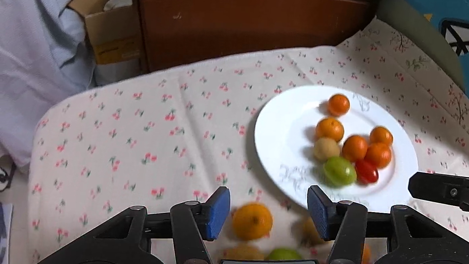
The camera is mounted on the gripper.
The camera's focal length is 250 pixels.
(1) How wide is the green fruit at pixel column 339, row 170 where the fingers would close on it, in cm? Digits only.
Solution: 3.2
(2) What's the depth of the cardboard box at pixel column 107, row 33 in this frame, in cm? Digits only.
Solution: 43.1
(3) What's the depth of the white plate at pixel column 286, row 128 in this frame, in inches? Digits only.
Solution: 11.7
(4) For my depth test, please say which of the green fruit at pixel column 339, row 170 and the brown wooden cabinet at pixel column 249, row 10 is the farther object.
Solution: brown wooden cabinet
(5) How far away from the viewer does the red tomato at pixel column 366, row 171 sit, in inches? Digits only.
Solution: 9.9
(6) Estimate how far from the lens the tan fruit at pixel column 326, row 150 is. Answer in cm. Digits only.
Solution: 25.8
